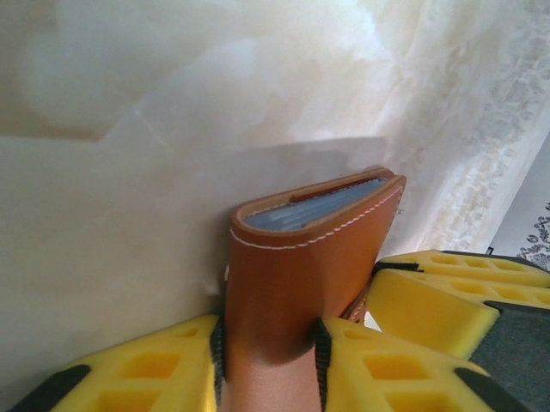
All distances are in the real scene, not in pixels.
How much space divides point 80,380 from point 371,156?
0.101 meters

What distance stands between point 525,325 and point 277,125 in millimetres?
85

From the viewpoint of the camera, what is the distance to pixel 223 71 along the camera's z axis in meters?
0.061

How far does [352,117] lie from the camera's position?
0.097 m

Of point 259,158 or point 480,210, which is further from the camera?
point 480,210

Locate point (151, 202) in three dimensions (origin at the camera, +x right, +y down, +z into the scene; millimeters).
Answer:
(-22, -1, 62)

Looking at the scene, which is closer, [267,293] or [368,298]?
[267,293]

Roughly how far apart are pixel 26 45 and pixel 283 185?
5.9 cm

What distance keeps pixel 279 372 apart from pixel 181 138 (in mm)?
68

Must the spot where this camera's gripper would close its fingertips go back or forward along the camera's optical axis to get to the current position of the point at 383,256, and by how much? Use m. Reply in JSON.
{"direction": "forward", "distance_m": 0.078}

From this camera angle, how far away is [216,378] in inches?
3.09

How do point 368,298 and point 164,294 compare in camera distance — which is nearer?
point 164,294

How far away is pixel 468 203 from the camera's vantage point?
0.876 ft

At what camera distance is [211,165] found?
6.8 centimetres

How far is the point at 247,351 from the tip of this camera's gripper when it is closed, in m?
0.011

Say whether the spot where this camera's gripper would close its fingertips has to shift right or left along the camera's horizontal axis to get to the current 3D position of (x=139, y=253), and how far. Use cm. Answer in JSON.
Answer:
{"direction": "left", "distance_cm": 2.6}

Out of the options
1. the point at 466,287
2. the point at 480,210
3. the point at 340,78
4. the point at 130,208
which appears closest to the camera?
the point at 130,208

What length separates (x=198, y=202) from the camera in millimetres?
70

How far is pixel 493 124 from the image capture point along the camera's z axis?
21.6 centimetres

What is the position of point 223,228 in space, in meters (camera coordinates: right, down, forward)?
(-0.011, 0.005, 0.079)

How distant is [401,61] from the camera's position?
0.336 ft

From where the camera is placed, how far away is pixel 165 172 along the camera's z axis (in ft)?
0.202

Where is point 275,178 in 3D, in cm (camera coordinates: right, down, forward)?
(0.2, -0.8, 8.4)

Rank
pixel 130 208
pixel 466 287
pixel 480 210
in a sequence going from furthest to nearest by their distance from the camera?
pixel 480 210, pixel 466 287, pixel 130 208

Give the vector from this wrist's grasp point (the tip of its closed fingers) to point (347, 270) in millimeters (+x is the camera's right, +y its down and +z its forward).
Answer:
(22, -16, 5)

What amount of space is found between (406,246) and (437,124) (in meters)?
0.075

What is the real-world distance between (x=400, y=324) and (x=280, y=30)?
0.316ft
